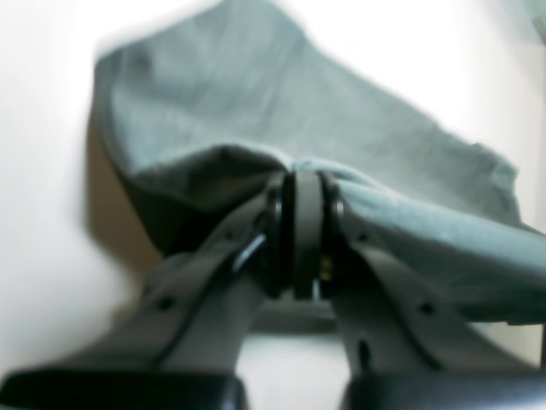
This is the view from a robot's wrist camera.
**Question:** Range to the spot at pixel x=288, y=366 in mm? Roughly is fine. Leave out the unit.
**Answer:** 256

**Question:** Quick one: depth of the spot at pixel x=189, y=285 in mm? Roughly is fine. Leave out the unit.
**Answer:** 69

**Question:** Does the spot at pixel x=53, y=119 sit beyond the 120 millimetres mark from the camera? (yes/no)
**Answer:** yes

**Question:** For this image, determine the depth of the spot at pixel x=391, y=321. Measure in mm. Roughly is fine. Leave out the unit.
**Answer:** 62

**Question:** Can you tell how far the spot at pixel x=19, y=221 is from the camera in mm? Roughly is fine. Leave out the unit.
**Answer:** 181

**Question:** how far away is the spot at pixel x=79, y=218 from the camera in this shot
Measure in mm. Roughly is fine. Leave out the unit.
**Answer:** 193

